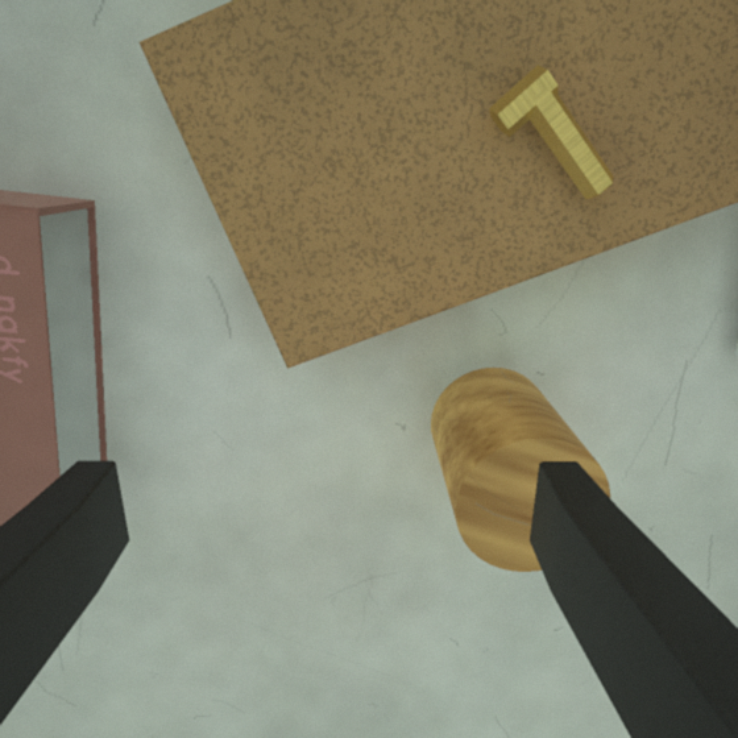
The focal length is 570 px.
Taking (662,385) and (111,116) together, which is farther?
(662,385)

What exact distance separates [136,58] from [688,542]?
25.0 cm

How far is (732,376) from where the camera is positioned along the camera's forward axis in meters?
0.197

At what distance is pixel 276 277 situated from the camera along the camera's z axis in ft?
0.530

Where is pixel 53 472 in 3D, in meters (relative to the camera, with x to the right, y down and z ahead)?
(-0.092, 0.030, 0.167)

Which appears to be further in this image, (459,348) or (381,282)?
(459,348)

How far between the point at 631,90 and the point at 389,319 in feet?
0.283

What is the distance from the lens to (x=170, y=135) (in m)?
0.168

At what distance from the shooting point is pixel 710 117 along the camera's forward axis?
0.492 feet

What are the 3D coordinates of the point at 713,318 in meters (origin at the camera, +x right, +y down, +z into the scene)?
(0.115, -0.017, 0.190)

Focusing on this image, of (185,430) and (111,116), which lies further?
(185,430)

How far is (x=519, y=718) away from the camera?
0.250 metres

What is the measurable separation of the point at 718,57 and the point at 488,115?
0.195 ft

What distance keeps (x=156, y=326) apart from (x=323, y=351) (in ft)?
0.195

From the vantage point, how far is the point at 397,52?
0.143 meters

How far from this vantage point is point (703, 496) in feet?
0.700

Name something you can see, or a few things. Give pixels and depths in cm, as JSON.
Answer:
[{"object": "box", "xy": [414, 157], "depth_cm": 15.2}, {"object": "hex key", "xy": [552, 128], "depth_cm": 14.3}, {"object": "cylinder", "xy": [501, 460], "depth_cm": 14.6}]

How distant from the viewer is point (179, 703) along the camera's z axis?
24.3 centimetres
